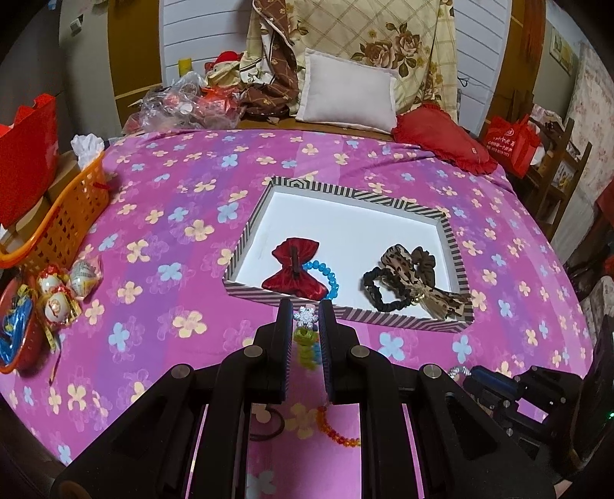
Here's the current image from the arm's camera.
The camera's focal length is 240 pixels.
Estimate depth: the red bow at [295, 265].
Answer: 29.2 centimetres.
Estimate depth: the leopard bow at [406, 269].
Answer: 29.6 centimetres.
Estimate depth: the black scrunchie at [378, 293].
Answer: 27.9 centimetres.
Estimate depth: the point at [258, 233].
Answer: 35.7 centimetres.
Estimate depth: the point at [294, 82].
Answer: 76.1 centimetres.
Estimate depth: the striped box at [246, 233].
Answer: 31.7 centimetres.
